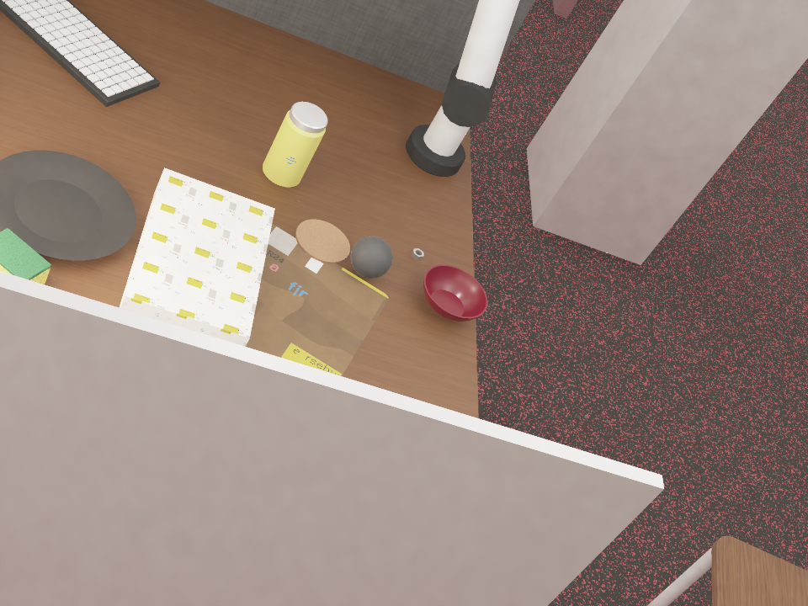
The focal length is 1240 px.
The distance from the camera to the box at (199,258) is 6.2 ft.
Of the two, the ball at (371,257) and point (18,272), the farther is the ball at (371,257).
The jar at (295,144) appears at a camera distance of 6.9 ft.
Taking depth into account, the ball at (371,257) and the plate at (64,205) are 1.6 ft apart.
